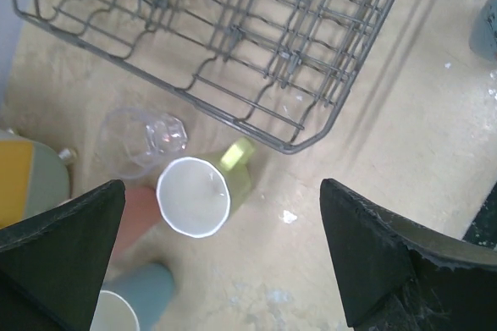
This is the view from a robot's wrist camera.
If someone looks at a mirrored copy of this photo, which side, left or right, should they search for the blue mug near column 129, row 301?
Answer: Right
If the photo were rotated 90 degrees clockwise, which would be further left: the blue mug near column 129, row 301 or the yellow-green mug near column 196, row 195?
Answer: The blue mug
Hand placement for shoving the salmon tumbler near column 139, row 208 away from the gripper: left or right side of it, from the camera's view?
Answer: Right
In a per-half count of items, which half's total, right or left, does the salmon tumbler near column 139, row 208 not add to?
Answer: Right
